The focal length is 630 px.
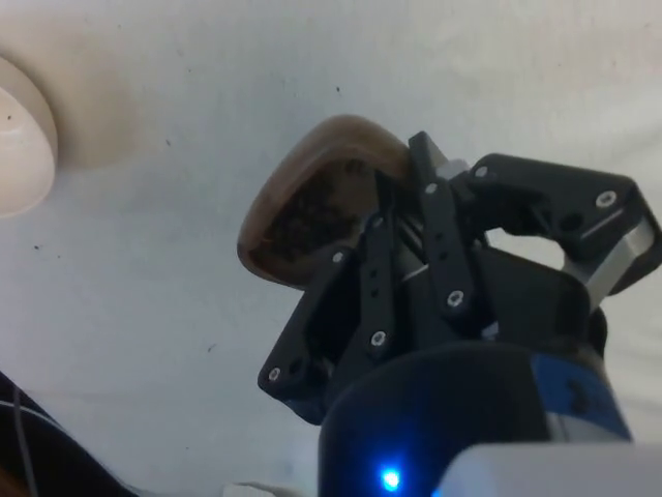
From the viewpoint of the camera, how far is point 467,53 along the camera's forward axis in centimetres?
39.6

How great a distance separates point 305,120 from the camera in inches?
17.06

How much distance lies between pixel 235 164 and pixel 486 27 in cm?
19.5

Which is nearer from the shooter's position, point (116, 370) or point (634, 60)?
point (634, 60)

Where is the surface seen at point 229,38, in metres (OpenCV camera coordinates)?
(-0.064, -0.137, 0.391)

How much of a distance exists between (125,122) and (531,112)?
0.909ft

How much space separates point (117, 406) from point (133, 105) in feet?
1.329

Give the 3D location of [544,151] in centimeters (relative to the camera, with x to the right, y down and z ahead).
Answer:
(15.1, -7.7, 45.1)

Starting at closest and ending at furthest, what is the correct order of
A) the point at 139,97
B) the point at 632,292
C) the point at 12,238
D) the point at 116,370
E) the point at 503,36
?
the point at 503,36 < the point at 139,97 < the point at 12,238 < the point at 632,292 < the point at 116,370

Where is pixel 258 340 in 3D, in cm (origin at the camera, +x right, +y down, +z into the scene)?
(-7.4, 7.9, 61.9)

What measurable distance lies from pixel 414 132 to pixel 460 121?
0.032 metres

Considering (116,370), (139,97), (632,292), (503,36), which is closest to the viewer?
(503,36)

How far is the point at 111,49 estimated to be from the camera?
0.397 meters

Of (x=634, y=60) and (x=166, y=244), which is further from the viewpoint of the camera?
(x=166, y=244)

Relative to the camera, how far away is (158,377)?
667 millimetres

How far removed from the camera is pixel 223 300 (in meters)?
0.575

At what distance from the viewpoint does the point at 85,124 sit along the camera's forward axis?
0.438m

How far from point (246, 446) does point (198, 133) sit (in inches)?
18.17

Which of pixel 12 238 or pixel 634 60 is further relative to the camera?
pixel 12 238

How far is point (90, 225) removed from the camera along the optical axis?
1.664ft

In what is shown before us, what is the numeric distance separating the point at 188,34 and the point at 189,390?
41.3 cm

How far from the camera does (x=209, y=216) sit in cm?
50.0

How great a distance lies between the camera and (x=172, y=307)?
1.912 feet
